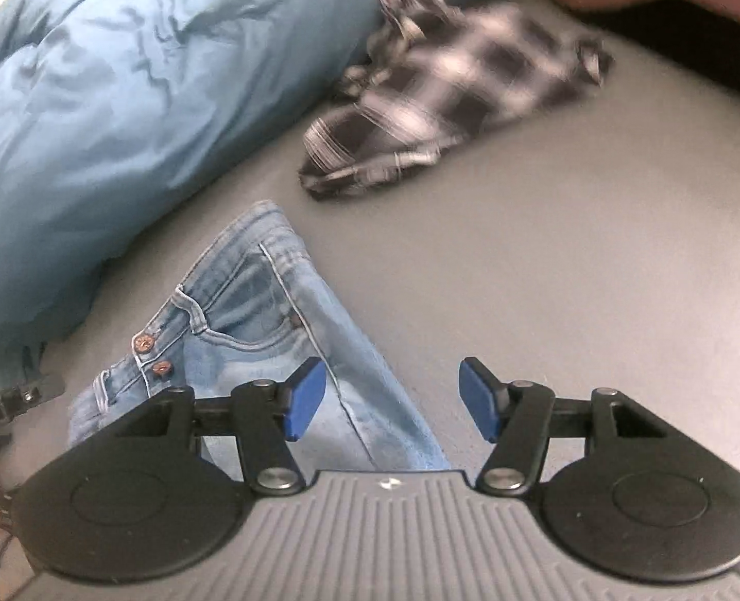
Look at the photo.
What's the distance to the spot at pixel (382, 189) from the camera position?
It's 262 millimetres away.
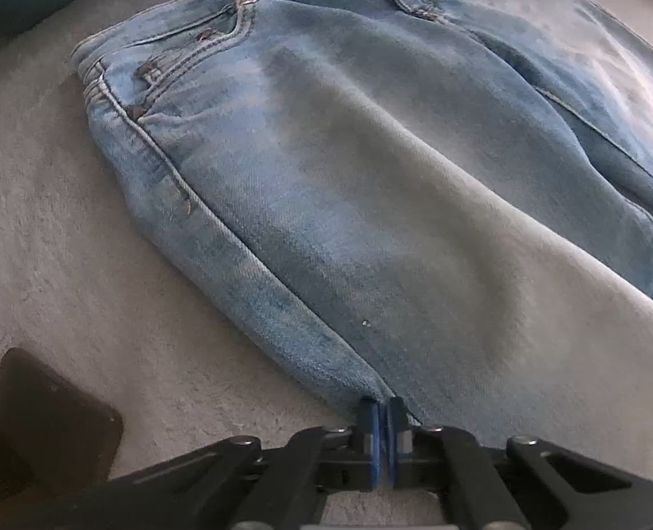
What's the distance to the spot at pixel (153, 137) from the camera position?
It's 202 millimetres away.
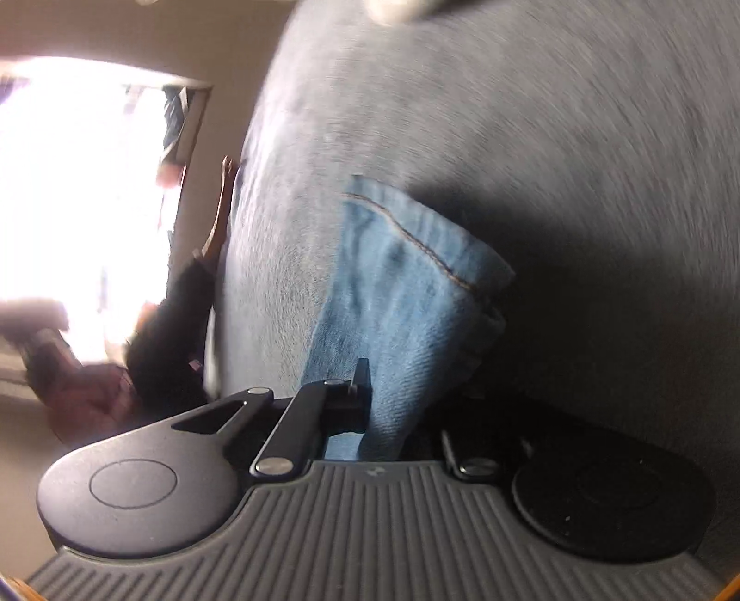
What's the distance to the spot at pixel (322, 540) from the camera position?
It's 46 millimetres away.
